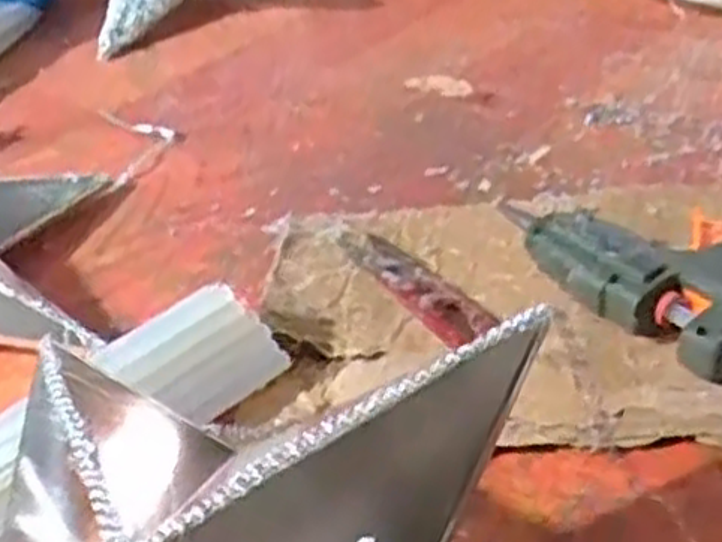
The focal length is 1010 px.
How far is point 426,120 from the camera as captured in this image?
0.641 metres

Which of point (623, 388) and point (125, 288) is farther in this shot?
point (125, 288)

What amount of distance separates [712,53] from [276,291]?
340 mm

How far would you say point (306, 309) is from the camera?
442 mm

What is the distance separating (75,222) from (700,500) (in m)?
0.353

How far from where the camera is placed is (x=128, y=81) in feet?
2.315

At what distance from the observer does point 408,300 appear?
434mm

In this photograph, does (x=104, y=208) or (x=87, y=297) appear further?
(x=104, y=208)

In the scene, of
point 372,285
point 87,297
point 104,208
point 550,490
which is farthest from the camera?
point 104,208

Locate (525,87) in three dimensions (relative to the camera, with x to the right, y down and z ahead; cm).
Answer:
(10.0, -11.1, 62.2)

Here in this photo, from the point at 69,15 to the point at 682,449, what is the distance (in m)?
0.602

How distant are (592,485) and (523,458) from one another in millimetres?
27

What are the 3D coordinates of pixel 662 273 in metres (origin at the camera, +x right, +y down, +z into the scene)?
(0.118, 0.001, 0.391)

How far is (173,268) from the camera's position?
0.504 metres

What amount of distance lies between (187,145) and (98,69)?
148 mm

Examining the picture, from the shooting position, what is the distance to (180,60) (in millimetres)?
716

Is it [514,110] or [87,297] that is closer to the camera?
[87,297]

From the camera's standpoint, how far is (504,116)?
2.025 feet

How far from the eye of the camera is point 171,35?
76.2cm

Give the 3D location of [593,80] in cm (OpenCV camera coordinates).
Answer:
(14.1, -11.5, 61.7)

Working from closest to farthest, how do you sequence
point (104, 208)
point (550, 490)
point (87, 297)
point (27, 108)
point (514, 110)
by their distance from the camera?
1. point (550, 490)
2. point (87, 297)
3. point (104, 208)
4. point (514, 110)
5. point (27, 108)

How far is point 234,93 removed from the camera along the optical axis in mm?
681

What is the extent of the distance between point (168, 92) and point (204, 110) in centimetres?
4.1
